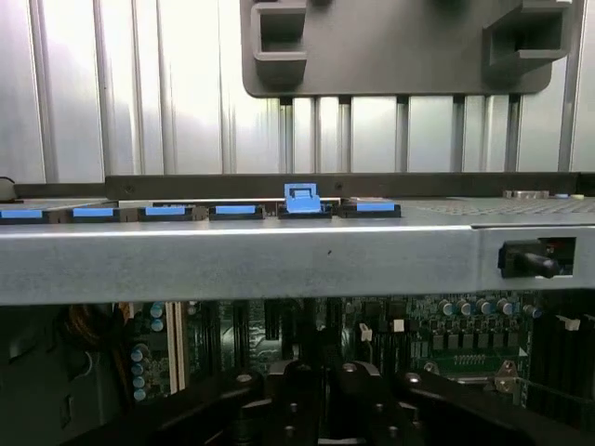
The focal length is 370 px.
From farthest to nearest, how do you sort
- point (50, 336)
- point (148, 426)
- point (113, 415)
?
point (113, 415) → point (50, 336) → point (148, 426)

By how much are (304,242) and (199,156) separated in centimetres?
18.2

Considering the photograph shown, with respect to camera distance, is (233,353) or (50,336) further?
(233,353)

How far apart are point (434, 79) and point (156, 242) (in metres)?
0.227

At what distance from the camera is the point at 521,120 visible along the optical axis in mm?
254

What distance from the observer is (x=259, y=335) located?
0.243m

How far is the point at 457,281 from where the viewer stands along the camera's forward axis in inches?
3.49

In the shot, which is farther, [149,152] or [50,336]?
[149,152]

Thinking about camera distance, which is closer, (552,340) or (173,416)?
(173,416)

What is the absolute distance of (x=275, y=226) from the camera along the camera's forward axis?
0.300ft

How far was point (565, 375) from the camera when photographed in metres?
0.254

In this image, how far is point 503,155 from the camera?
25.6cm

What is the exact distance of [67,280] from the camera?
0.084m

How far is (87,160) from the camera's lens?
0.798 feet

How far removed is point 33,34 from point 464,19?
0.925ft

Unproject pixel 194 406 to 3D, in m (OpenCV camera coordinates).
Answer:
(-0.025, 0.043, 0.088)

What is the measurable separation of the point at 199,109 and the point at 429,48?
15.8cm

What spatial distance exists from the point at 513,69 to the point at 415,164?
0.083 metres

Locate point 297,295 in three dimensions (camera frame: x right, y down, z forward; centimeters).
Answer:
(0.0, 1.6, 8.7)

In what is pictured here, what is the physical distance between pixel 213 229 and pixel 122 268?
23 millimetres

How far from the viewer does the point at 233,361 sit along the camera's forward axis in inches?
9.60

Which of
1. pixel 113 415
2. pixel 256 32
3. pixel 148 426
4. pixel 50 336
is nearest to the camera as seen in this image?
pixel 148 426

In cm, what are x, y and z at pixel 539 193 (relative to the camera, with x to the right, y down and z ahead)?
(15.5, -2.2, 23.0)
